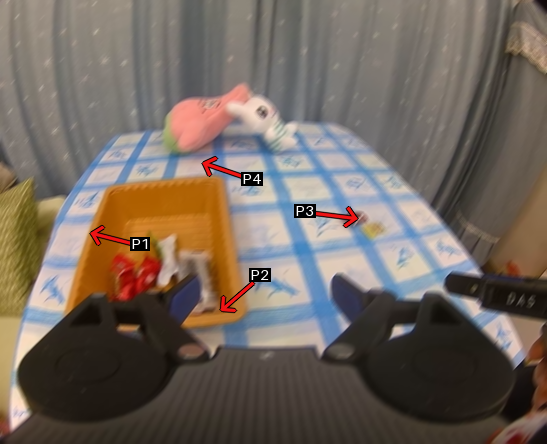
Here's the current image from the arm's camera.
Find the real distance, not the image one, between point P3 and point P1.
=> ~441 mm
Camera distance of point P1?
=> ~307 mm
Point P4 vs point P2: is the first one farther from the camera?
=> Yes
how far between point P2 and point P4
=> ~395 mm
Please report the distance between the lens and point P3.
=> ~453 mm
